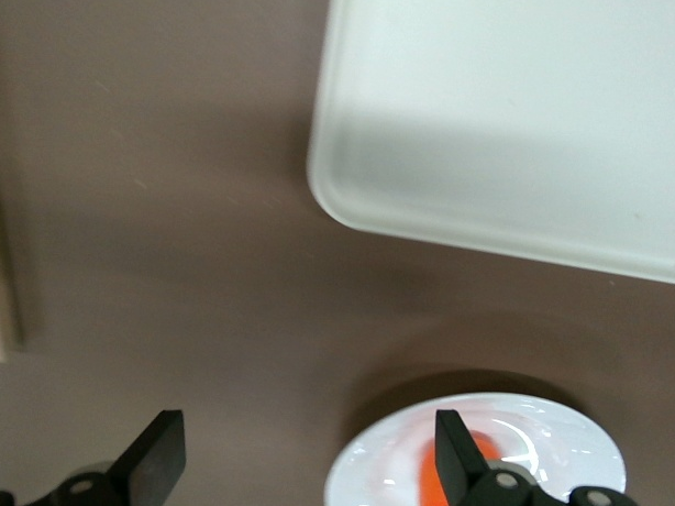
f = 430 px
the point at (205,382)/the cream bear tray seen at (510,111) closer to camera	the cream bear tray seen at (510,111)
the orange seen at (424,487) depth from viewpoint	0.326 metres
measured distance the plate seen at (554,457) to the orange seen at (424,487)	0.102 metres
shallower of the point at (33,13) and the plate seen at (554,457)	the point at (33,13)
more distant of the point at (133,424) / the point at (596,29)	the point at (133,424)
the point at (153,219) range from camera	0.263 metres
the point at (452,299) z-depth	0.282 metres
